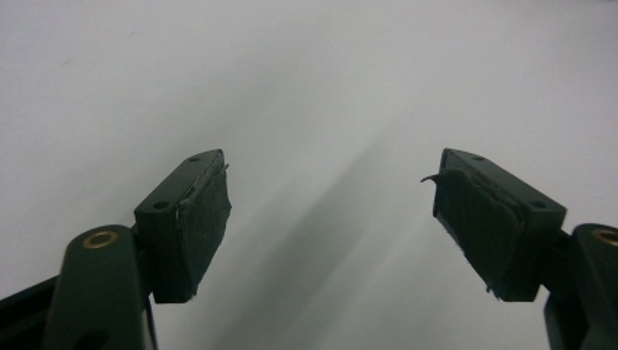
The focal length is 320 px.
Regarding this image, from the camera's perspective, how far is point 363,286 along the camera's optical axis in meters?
0.13

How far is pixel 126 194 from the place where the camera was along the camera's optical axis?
0.410 ft

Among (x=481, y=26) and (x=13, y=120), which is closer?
(x=13, y=120)

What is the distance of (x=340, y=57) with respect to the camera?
6.29 inches

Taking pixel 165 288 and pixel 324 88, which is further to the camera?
pixel 324 88

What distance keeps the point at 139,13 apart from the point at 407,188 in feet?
0.49

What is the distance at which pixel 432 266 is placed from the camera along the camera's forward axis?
0.458ft

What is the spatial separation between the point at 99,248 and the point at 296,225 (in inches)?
3.10

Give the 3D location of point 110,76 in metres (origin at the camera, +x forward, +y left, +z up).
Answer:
(0.137, 0.087, 0.043)

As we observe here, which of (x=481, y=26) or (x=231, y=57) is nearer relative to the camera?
(x=231, y=57)

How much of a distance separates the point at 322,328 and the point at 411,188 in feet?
0.24

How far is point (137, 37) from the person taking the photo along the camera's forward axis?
144 mm

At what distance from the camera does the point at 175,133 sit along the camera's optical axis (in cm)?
13.5

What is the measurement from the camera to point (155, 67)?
0.14 metres

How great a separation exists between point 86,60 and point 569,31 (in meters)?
0.27

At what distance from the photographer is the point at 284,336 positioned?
12.1cm

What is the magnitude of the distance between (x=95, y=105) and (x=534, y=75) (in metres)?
0.23

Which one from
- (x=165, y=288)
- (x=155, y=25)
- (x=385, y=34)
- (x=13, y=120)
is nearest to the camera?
(x=165, y=288)

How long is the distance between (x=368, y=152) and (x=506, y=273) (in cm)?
8.5

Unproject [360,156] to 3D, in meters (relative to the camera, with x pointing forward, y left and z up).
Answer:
(0.147, -0.024, 0.009)

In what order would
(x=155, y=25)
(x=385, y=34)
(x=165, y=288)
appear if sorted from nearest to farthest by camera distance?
(x=165, y=288)
(x=155, y=25)
(x=385, y=34)

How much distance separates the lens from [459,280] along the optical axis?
140mm

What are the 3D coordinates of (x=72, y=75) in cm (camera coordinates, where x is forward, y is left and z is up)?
(13.4, 10.1, 4.3)
